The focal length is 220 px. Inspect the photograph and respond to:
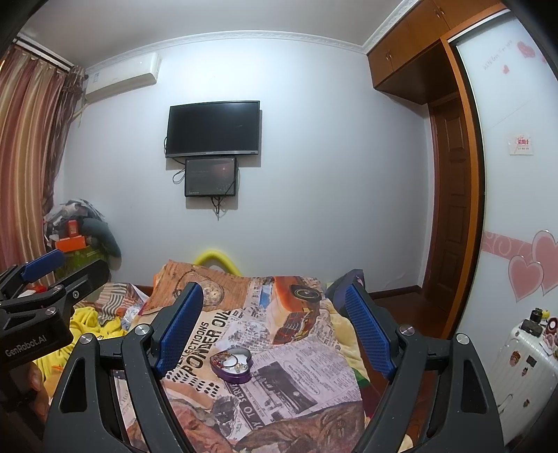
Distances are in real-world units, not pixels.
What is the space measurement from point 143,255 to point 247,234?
933mm

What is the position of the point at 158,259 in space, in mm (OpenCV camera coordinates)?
(-957, 239, 1630)

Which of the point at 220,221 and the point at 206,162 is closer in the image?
the point at 206,162

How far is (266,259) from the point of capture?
1.709 m

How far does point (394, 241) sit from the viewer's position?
1798mm

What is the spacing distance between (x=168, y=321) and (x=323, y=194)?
1.676 meters

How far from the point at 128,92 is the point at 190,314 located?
223.1cm

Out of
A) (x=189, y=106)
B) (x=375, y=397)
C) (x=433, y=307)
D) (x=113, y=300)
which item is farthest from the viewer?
(x=433, y=307)

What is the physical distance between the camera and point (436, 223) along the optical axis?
1.658m

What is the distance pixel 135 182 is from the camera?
1.508 metres

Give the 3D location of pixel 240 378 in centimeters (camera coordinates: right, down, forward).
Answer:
(-6.9, 31.5, 37.9)

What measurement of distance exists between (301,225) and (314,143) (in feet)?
2.203

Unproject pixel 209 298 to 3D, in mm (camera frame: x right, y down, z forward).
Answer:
(-250, 272, 807)

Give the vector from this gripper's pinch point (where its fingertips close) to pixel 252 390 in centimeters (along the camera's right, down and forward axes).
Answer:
(-4.3, 29.5, 22.6)

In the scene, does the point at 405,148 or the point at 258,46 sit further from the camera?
the point at 405,148

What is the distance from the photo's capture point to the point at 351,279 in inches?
62.01

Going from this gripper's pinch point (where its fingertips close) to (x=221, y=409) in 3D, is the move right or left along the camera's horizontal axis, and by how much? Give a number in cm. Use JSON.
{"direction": "left", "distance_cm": 9.7}

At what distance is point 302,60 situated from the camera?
1452mm

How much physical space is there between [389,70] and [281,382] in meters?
2.089

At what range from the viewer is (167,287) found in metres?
0.814

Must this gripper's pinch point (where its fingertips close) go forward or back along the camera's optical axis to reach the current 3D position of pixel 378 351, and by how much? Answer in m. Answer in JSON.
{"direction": "back", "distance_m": 0.053}

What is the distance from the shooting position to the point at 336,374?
1.304 ft

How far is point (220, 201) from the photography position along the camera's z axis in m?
1.605

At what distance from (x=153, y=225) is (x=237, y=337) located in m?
1.407

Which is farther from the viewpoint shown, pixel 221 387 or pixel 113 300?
pixel 113 300

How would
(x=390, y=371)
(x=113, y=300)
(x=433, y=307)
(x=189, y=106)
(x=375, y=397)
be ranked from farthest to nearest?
(x=433, y=307) > (x=189, y=106) > (x=113, y=300) > (x=375, y=397) > (x=390, y=371)

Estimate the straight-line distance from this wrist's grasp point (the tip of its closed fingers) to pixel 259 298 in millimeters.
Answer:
844
